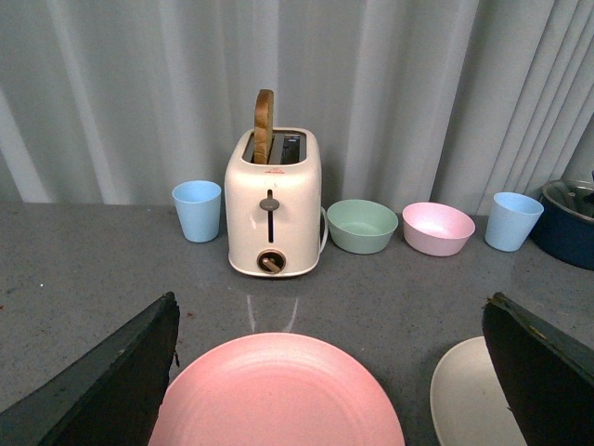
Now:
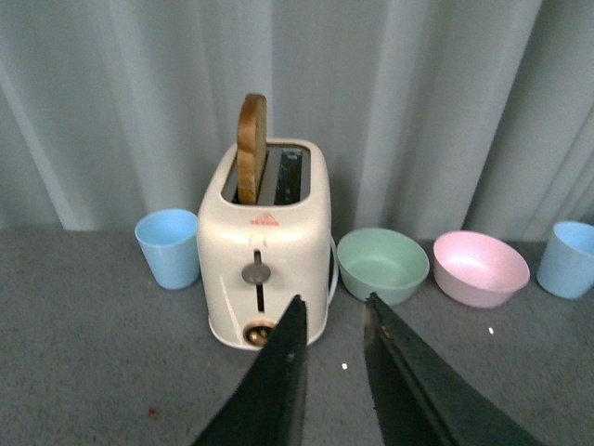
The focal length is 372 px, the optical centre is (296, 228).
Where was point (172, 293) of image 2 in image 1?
[197, 245]
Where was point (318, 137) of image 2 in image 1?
[312, 127]
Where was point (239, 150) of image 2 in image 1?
[256, 126]
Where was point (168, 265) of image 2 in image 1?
[197, 220]
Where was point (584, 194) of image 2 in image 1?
[522, 174]
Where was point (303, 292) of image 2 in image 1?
[302, 224]
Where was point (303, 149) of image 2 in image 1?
[300, 134]
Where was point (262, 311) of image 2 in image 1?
[271, 241]
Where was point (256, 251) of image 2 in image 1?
[269, 190]
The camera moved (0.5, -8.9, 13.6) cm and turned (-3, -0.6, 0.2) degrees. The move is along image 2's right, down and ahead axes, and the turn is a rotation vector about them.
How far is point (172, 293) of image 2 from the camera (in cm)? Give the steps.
Same point in image 1: (197, 245)
Lens distortion: small
Corrected for the turn = (197, 245) rotated by (3, 0.6, -0.2) degrees = (201, 226)
Shift in y = 226 - 293 = -67 px
Pixels from centre = 226 - 228 = -2 px
Depth = (focal length · move down - pixels from centre · move ahead) / shift = (372 · (-8.9) - (-2) · 13.6) / (-67) = (-3310.8 - (-27.2)) / (-67) = -3283.6 / (-67) = 49.0 cm
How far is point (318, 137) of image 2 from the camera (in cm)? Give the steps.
Same point in image 1: (312, 127)
Lens distortion: small
Corrected for the turn = (312, 127) rotated by (3, 0.6, -0.2) degrees = (316, 106)
Shift in y = 106 - 137 = -31 px
Pixels from centre = 106 - 228 = -122 px
Depth = (focal length · move down - pixels from centre · move ahead) / shift = (372 · (-8.9) - (-122) · 13.6) / (-31) = (-3310.8 - (-1659.2)) / (-31) = -1651.6 / (-31) = 53.3 cm
